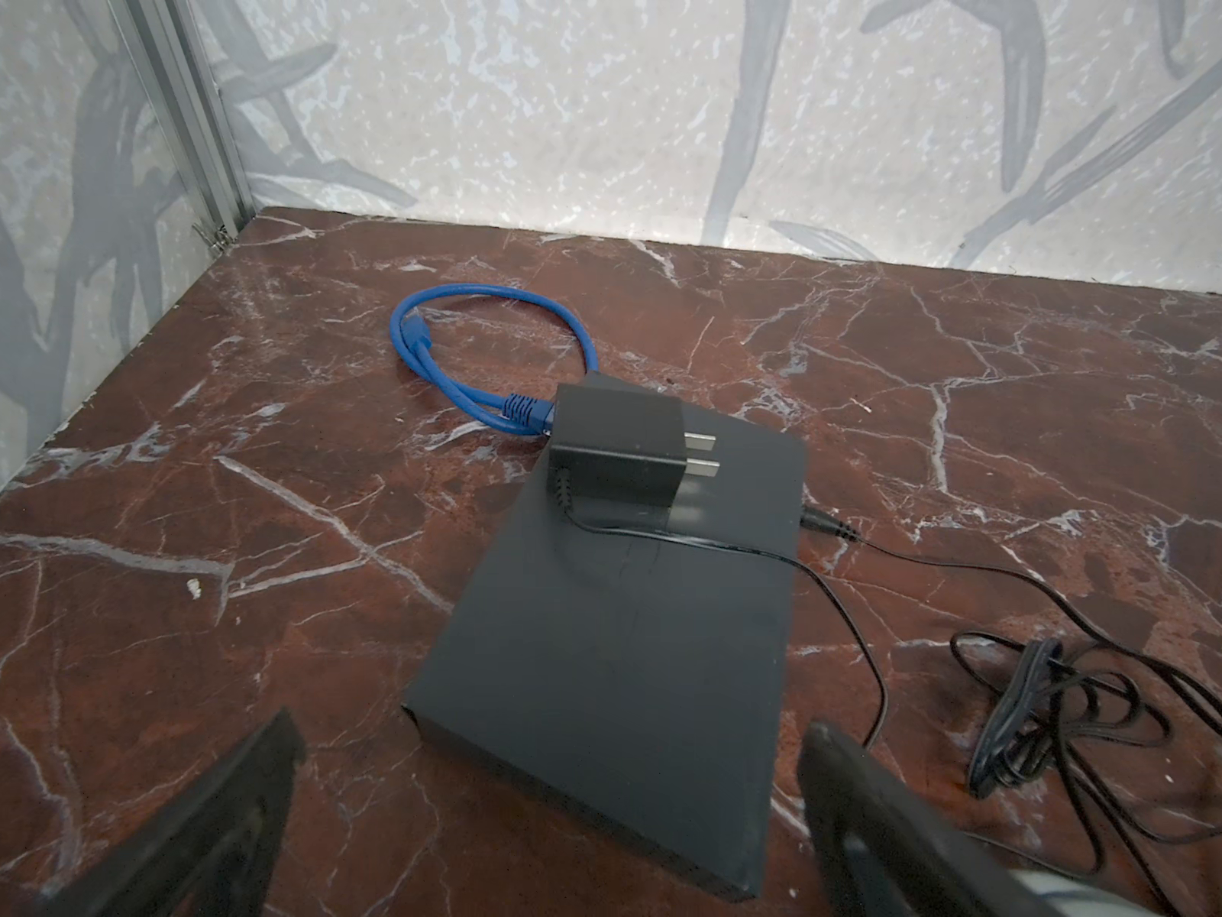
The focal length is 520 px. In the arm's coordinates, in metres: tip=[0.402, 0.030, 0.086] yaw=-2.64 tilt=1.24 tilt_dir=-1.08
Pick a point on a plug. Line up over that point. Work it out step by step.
Plug: at (621, 444)
Where the gripper would land: (528, 843)
Gap right in the image ~ 0.030 m
Gap up in the image ~ 0.100 m
Image right, in the arm's axes = (cos(yaw), sin(yaw)) = (cos(-2.64), sin(-2.64)) = (-0.877, -0.481)
Image up, in the arm's axes = (-sin(yaw), cos(yaw)) = (0.481, -0.877)
Move = gap right * image right + gap up * image up = 0.030 * (-0.877, -0.481) + 0.100 * (0.481, -0.877) = (0.022, -0.102) m
New position = tip + move = (0.402, 0.030) + (0.022, -0.102) = (0.424, -0.072) m
Length of the move = sqrt(0.022**2 + (-0.102)**2) = 0.104 m
Lined up before the move (within 0.02 m)? 0.104 >= 0.02, so no
